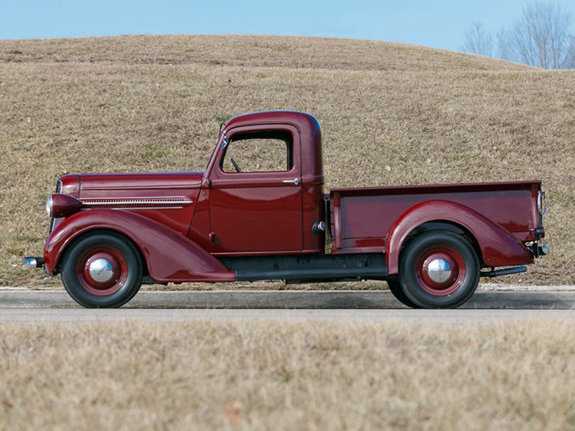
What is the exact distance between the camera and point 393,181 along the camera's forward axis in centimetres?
1556

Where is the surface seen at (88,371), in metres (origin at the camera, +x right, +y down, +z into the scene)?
(-1.08, 0.85, 3.99)

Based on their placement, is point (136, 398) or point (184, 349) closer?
point (136, 398)

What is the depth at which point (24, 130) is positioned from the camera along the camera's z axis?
735 inches

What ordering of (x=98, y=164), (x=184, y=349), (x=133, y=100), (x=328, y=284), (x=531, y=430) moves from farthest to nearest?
(x=133, y=100) > (x=98, y=164) > (x=328, y=284) > (x=184, y=349) > (x=531, y=430)

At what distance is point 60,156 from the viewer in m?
17.0

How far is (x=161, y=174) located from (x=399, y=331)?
12.6 feet

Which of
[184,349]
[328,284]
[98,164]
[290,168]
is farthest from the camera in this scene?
[98,164]

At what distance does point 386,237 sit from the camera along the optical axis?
293 inches

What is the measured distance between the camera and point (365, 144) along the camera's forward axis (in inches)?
707

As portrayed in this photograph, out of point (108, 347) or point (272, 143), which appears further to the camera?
point (272, 143)

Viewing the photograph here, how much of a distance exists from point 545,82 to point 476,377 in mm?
22961

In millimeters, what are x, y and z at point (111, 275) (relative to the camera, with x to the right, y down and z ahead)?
(-1774, 606, 7387)

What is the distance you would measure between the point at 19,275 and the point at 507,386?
8718 millimetres

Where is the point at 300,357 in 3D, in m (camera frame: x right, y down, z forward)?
(0.07, 0.81, 4.17)

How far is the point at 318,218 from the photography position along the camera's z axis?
767 cm

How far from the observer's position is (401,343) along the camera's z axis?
4.52m

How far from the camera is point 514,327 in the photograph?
16.7ft

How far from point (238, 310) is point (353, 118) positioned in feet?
43.7

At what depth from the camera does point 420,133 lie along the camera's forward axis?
18.9 metres

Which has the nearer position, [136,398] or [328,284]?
[136,398]

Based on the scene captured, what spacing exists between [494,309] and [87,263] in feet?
13.7

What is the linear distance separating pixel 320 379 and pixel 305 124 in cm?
446
